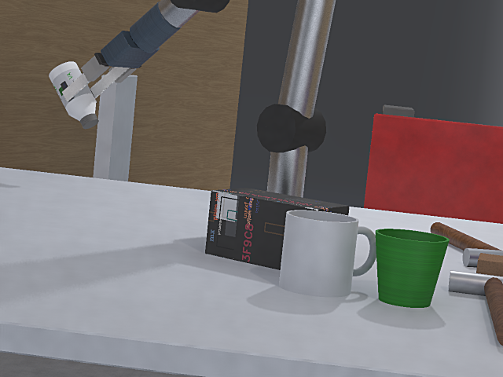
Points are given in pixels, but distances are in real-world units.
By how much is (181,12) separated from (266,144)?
1.002ft

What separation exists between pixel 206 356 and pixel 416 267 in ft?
1.149

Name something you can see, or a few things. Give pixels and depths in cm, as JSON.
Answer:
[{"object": "mug", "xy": [322, 253], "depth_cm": 134.5}, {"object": "cup", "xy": [408, 265], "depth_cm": 132.8}]

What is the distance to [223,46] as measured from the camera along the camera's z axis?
22.001ft

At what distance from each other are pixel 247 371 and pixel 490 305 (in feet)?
1.216

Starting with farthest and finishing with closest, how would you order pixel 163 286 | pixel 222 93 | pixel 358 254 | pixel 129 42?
1. pixel 222 93
2. pixel 129 42
3. pixel 358 254
4. pixel 163 286

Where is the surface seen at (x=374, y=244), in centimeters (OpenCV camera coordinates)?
(15.0, 6.8, 141.3)

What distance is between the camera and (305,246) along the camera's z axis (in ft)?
4.425

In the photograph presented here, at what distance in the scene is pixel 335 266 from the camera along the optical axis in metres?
1.352

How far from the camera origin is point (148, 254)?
150.8 centimetres

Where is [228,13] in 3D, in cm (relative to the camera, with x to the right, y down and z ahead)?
(-13.4, -101.0, 669.8)

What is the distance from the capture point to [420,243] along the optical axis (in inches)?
51.95

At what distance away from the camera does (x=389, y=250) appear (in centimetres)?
133.5

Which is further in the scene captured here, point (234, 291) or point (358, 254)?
point (358, 254)

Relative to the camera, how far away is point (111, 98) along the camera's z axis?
4592 mm

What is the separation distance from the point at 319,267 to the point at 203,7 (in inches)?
26.64

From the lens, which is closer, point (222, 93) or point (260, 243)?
point (260, 243)

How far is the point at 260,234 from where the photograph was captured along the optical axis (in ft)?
4.944
